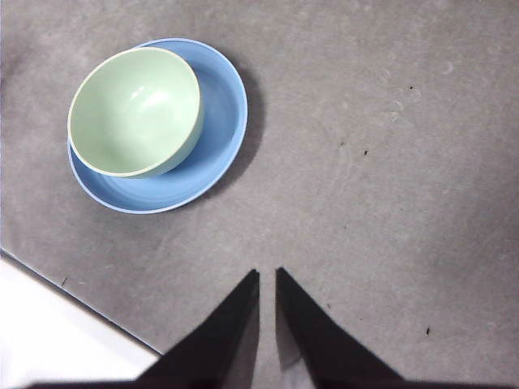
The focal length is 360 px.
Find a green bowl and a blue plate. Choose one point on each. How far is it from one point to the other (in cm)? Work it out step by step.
Green bowl: pixel (135, 113), depth: about 41.0 cm
Blue plate: pixel (159, 194), depth: about 37.8 cm
Difference in the image plane: about 9.7 cm
Depth difference = 41.0 - 37.8 = 3.2 cm
Total distance = sqrt(difference in the image plane^2 + depth difference^2) = sqrt(9.7^2 + 3.2^2) = 10.2 cm
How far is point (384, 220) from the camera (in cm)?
33.6
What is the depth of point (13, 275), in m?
0.39
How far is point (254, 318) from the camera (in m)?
0.10
